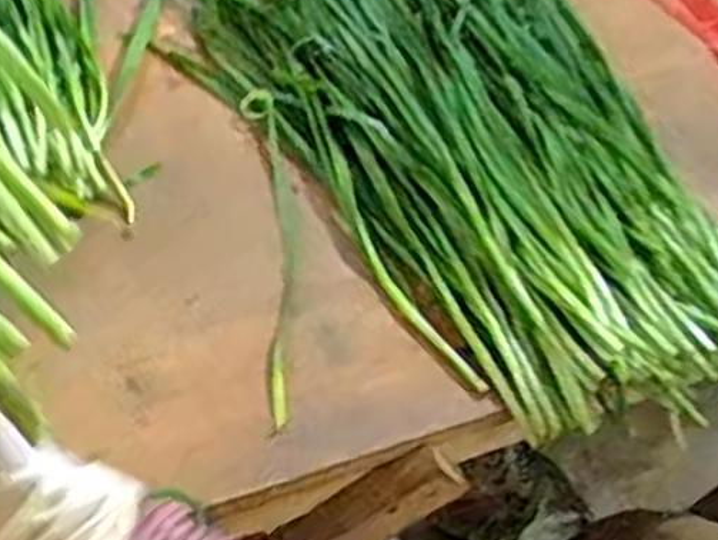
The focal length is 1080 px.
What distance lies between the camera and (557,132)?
59.6cm

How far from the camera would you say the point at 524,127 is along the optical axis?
602mm

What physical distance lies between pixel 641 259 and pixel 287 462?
0.20 m

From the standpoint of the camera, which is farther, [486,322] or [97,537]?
[486,322]

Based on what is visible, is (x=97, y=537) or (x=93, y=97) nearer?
(x=97, y=537)

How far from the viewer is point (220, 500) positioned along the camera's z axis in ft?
1.55

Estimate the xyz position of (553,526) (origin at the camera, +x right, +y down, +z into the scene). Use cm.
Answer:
(15.5, 20.4, 86.1)

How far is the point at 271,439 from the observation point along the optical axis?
496mm

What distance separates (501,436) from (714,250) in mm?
149

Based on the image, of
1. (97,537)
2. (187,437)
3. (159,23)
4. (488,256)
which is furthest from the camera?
(159,23)

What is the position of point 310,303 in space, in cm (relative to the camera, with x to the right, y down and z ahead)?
(-2.5, 1.7, 56.0)

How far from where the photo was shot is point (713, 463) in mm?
913

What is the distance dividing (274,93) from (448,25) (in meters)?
0.12

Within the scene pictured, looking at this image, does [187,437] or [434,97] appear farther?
[434,97]

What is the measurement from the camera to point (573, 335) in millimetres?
503

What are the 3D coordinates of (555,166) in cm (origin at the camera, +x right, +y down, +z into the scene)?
(10.6, -5.6, 57.8)

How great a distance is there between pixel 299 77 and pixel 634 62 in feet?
0.90

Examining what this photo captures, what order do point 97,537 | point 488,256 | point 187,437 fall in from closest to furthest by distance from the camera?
point 97,537 → point 187,437 → point 488,256

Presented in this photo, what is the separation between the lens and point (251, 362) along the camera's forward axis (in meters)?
0.53

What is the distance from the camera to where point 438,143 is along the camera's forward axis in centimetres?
59.6

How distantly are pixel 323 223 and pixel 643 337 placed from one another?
19.3 centimetres

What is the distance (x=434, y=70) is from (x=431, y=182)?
0.09 metres

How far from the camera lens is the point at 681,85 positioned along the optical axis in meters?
0.74
